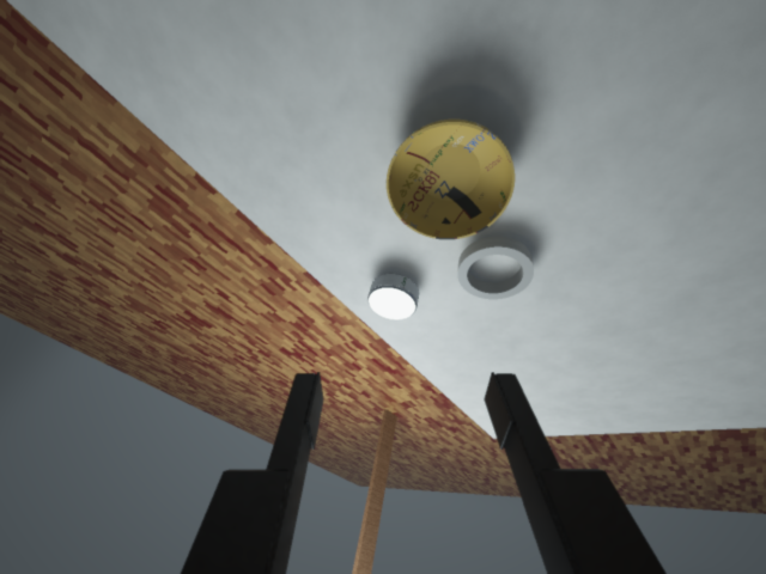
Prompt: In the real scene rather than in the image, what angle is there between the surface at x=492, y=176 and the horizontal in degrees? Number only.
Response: 33

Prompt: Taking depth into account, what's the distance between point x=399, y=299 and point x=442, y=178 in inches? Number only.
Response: 8.0

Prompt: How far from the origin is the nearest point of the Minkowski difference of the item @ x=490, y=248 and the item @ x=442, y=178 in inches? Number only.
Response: 1.6

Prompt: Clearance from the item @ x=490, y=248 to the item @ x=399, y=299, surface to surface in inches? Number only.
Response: 3.0

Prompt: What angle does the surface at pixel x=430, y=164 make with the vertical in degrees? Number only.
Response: 90

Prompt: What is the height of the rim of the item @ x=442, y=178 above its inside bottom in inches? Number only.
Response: 1.5

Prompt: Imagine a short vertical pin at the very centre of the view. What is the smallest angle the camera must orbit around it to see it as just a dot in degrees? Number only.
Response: 48

